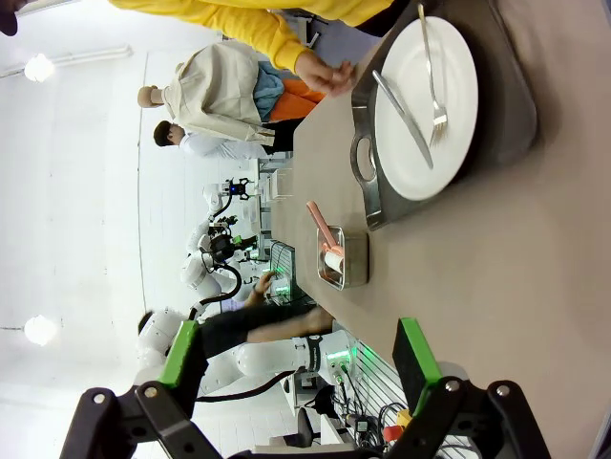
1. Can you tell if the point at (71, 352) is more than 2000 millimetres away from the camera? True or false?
true
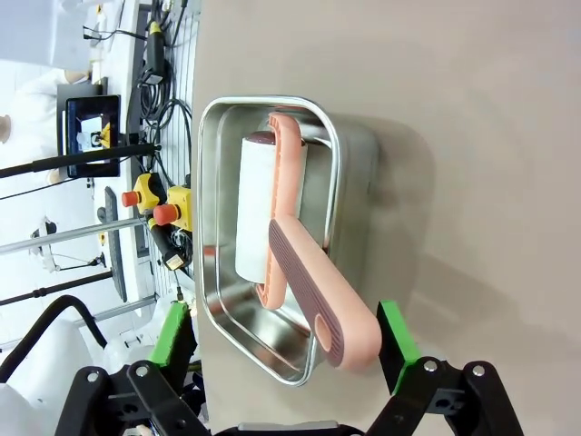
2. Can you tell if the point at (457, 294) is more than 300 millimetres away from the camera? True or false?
false
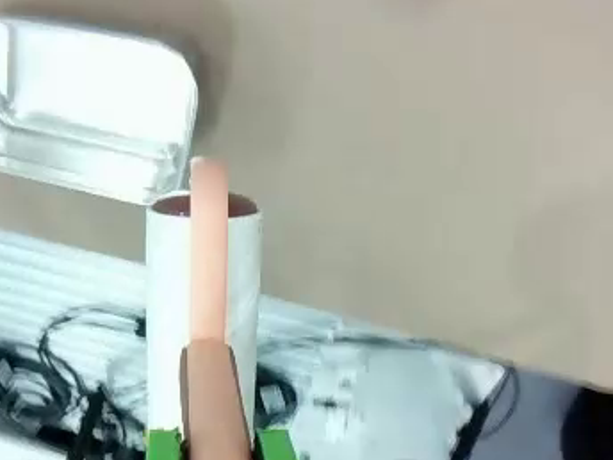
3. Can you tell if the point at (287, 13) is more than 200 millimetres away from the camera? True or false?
true
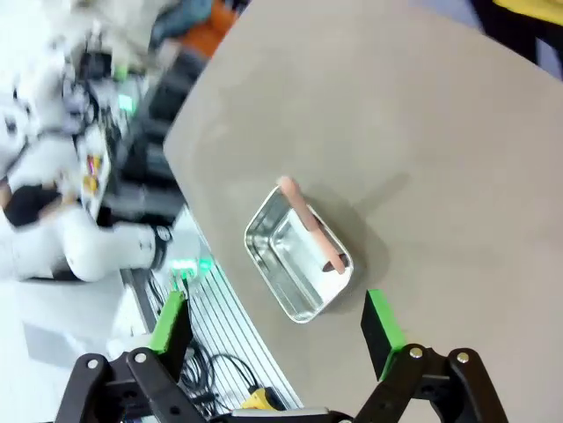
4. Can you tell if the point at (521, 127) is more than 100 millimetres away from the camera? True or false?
true
